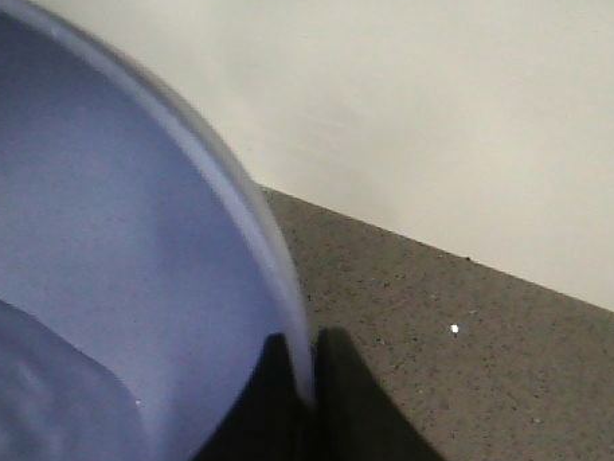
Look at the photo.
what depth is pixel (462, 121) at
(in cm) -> I'd say 39.4 centimetres.
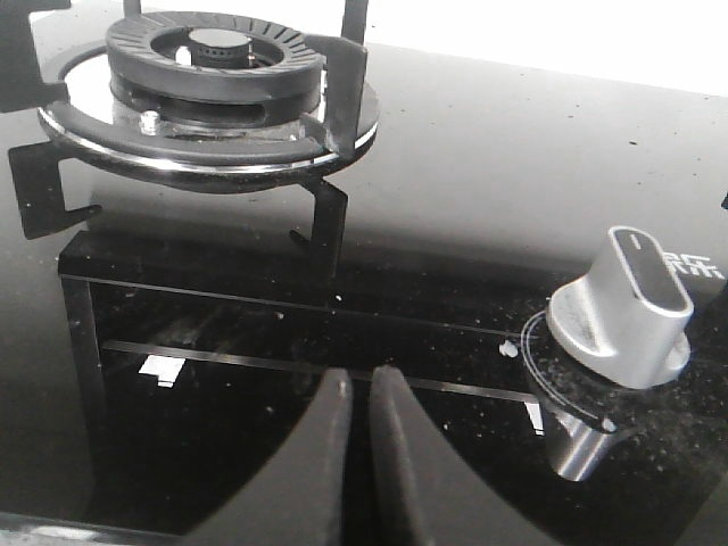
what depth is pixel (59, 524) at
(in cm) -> I'd say 12.3 centimetres.
